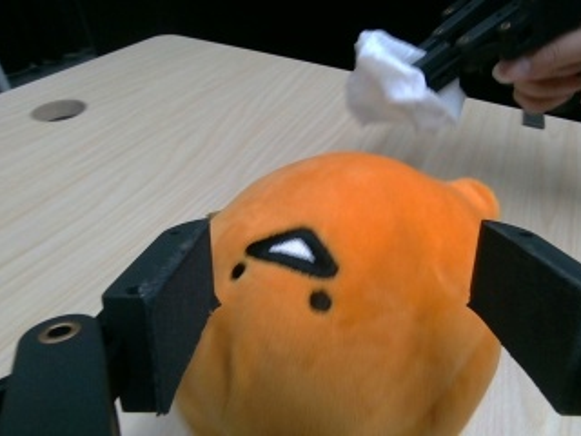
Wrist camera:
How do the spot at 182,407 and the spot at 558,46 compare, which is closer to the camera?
spot at 182,407
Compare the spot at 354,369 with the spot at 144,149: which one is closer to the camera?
spot at 354,369
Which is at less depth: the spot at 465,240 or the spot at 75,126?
spot at 465,240
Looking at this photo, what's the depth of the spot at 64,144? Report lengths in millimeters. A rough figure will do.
353
